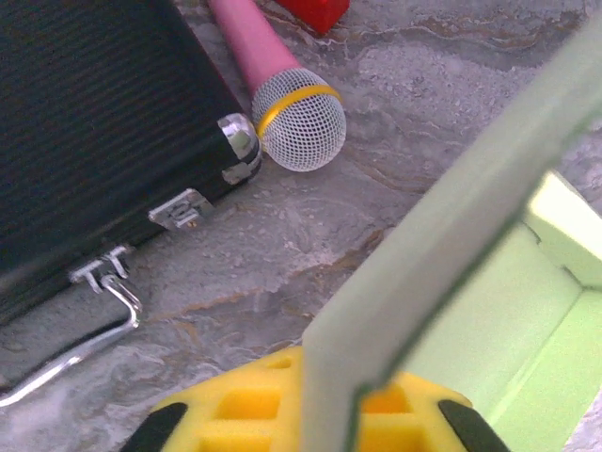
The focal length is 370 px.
Seen from my wrist camera, is the red block @ x=321, y=14 above or below my line, and how far, in mm? Tell me briefly. -> Around 93 millimetres up, I think.
How far to the side of the end effector does the metal handle @ x=111, y=282 lie, in mm? Tell me briefly. -> Estimate: 104 millimetres to the left.
Approach-axis distance from fingertips to the metal handle @ x=111, y=282, please. I need it in mm. Tell me briefly. -> The metal handle @ x=111, y=282: 91 millimetres.
Is the red block @ x=321, y=14 left or right of the gripper, and by how much, in mm? Tell me briefly. -> About 6 millimetres to the right.
How much does the wrist need to advance for the fingertips to be even with the red block @ x=321, y=14, in mm? Answer in a sentence. -> I'd say 199 millimetres.
